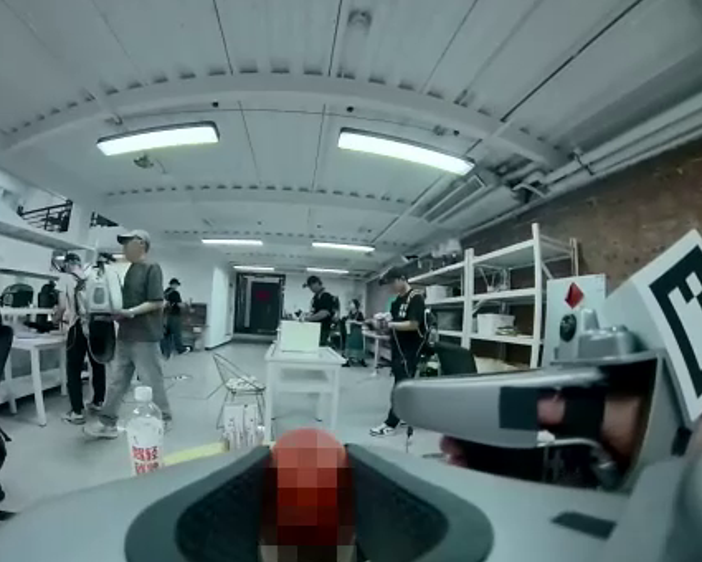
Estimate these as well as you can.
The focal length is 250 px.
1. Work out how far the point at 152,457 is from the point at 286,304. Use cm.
487.4 cm.
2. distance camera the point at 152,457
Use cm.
26.8 cm.
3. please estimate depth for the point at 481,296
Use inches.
104.8 in.
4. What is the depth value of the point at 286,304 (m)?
5.034 m.
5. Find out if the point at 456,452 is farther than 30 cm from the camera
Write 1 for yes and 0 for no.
0
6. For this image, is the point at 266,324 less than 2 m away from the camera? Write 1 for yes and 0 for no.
0
